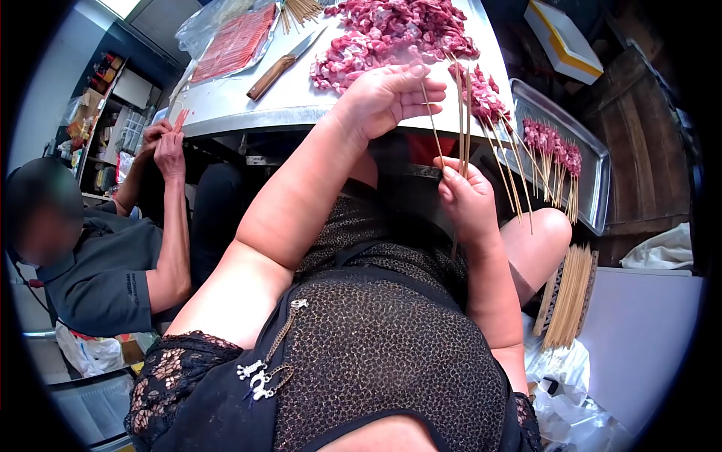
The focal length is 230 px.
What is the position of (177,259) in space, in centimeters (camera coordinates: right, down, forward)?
(-35.4, 7.9, 34.7)

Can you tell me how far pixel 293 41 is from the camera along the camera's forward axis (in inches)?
15.33

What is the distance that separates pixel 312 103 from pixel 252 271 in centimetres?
29.0

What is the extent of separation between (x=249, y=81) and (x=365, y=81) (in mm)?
329

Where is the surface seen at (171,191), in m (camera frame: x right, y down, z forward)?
(-0.425, -0.062, 0.399)

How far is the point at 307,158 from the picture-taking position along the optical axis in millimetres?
249

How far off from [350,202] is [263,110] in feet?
0.812

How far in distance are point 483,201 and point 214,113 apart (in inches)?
21.71

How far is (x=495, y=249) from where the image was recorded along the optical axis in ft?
0.870

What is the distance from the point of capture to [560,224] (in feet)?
0.924

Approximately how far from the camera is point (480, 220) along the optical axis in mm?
267

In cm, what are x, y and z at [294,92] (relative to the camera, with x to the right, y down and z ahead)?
(-11.6, -23.0, 36.9)

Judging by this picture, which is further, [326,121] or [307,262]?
[307,262]

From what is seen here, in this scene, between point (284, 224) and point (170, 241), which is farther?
point (170, 241)

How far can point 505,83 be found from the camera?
0.296 metres

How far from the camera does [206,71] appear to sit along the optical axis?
425mm

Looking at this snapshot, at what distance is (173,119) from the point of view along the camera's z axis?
0.442m

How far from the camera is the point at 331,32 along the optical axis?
14.76 inches

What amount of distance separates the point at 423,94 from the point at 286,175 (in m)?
0.195

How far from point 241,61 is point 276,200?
0.424m
